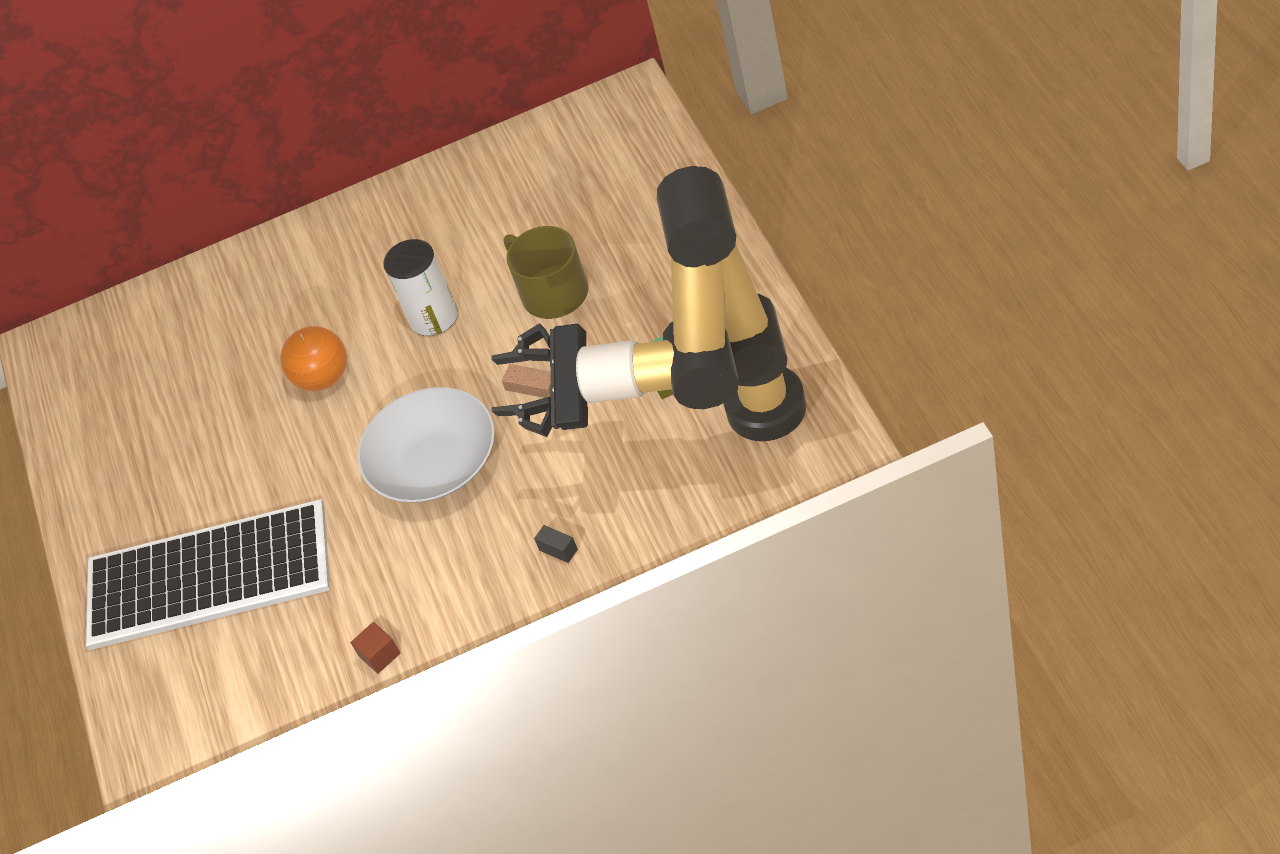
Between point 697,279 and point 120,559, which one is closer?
point 697,279

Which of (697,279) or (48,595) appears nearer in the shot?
(697,279)

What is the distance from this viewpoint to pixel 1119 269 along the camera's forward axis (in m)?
3.549

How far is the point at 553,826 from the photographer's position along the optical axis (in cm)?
210.7

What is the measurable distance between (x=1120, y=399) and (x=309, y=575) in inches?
64.05

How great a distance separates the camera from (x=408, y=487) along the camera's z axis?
2.393m

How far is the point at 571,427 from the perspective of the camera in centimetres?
221.4

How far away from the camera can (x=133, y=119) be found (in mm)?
2529

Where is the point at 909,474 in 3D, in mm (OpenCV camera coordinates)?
(258, 45, 1876)

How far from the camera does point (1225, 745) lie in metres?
2.964

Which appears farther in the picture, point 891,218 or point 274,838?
point 891,218

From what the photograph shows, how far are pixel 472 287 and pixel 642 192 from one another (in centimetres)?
26.2

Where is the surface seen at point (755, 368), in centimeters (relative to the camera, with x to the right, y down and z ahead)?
(13.2, -6.7, 223.3)

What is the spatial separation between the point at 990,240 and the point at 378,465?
64.09 inches

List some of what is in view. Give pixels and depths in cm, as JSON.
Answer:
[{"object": "keyboard", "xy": [206, 574], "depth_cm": 235.9}, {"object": "mug", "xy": [546, 271], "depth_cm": 256.4}]

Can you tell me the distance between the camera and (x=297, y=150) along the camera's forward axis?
266.2cm

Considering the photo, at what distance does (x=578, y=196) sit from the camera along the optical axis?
264.0 cm

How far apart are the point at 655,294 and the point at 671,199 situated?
1.470 ft
